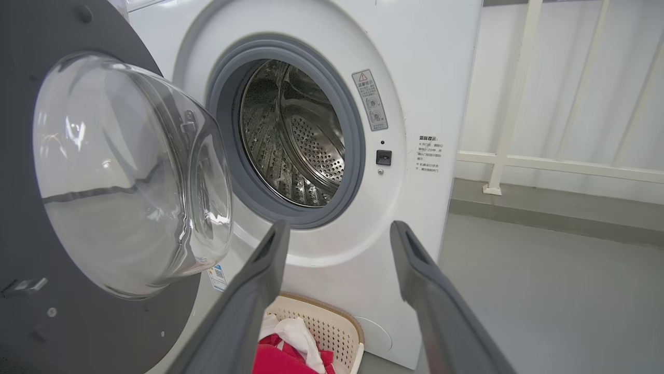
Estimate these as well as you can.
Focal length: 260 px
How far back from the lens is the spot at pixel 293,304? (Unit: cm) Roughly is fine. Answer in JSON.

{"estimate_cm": 60}

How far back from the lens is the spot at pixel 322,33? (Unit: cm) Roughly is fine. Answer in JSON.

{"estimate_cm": 36}

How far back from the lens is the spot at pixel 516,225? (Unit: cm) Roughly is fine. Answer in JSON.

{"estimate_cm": 111}

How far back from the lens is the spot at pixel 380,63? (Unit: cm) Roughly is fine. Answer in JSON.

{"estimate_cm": 33}

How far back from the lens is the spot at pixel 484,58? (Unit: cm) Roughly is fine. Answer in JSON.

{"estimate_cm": 108}

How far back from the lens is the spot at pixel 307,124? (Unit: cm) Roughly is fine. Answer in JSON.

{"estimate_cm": 85}

